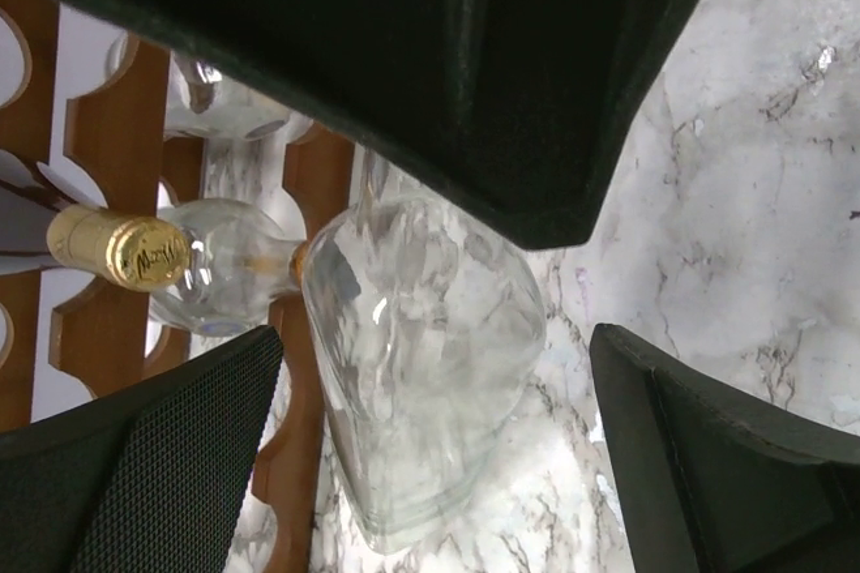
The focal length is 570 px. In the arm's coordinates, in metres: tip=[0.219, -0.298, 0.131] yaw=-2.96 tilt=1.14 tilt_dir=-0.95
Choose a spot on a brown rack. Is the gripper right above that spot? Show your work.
Brown rack: pixel (116, 145)
Where the gripper would land: (628, 331)
Gap right in the image ≈ -0.176 m
Gap up in the image ≈ 0.083 m
Image right, in the arm's axes = (cos(yaw), sin(yaw)) = (cos(-2.96), sin(-2.96)) = (-0.984, -0.181)
Image up, in the arm's axes = (-sin(yaw), cos(yaw)) = (0.181, -0.984)
Move = gap right × image right + gap up × image up = -0.176 × (-0.984, -0.181) + 0.083 × (0.181, -0.984) = (0.188, -0.050) m
Goal = tip + move = (0.219, -0.298) + (0.188, -0.050) = (0.407, -0.348) m
Length of the move = √(0.188² + (-0.050)²) = 0.195 m
Lined up (within 0.02 m)? 0.195 ≥ 0.02, so no
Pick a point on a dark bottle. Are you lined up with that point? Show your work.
Dark bottle: pixel (1, 219)
Where the gripper would land: (628, 331)
Gap right in the image ≈ -0.247 m
Gap up in the image ≈ 0.055 m
Image right, in the arm's axes = (cos(yaw), sin(yaw)) = (cos(-2.96), sin(-2.96)) = (-0.984, -0.181)
Image up, in the arm's axes = (-sin(yaw), cos(yaw)) = (0.181, -0.984)
Move = gap right × image right + gap up × image up = -0.247 × (-0.984, -0.181) + 0.055 × (0.181, -0.984) = (0.253, -0.009) m
Goal = tip + move = (0.219, -0.298) + (0.253, -0.009) = (0.472, -0.307) m
Length of the move = √(0.253² + (-0.009)²) = 0.253 m
Lined up (within 0.02 m)? 0.253 ≥ 0.02, so no
